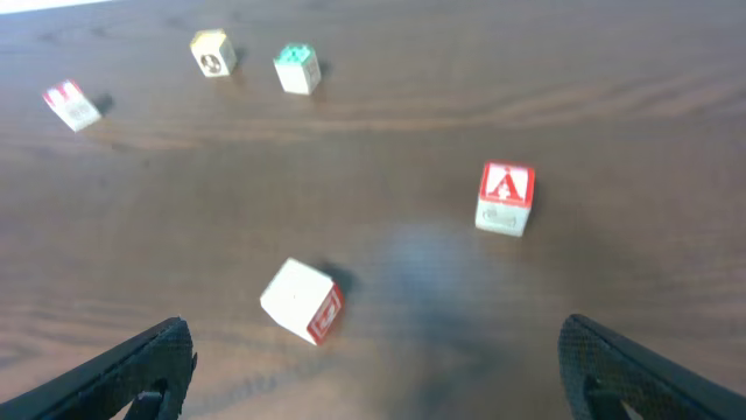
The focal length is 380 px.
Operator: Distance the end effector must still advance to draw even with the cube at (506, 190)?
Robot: 13.7cm
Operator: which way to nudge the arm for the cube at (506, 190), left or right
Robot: right
